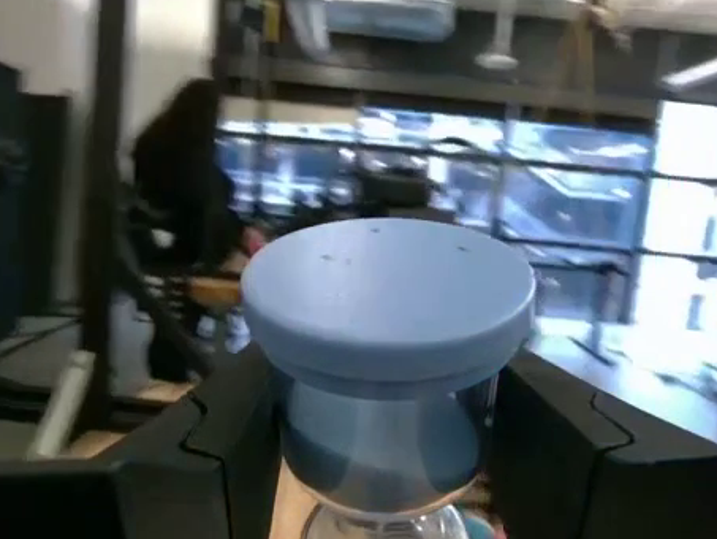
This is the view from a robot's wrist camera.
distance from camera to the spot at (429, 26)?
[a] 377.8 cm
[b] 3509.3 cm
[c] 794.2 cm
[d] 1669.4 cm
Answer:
a
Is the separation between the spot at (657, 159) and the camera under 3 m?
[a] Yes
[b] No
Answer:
b
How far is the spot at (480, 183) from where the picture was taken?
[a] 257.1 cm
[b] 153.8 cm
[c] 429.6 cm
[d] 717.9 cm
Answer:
c
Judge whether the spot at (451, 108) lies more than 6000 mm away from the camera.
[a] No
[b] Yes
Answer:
a
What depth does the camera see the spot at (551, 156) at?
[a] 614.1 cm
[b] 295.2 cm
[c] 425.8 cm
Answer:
c
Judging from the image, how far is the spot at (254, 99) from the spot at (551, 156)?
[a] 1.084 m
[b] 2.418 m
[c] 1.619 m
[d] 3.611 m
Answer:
b
